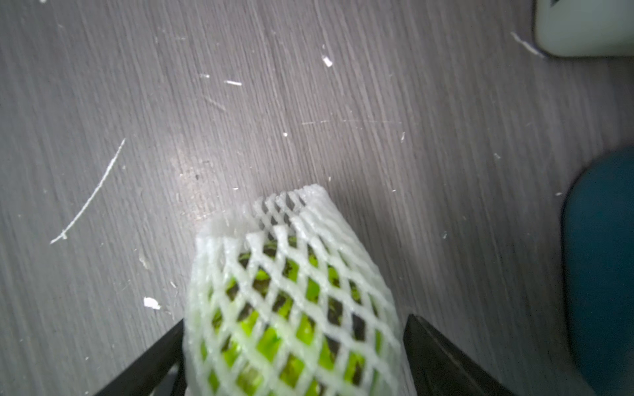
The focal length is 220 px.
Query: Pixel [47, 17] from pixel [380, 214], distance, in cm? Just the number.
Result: 23.5
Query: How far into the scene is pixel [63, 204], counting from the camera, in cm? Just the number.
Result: 14.1
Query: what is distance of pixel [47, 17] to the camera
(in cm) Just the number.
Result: 13.7
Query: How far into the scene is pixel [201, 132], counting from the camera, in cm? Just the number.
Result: 13.7
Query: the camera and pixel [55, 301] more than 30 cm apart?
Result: no
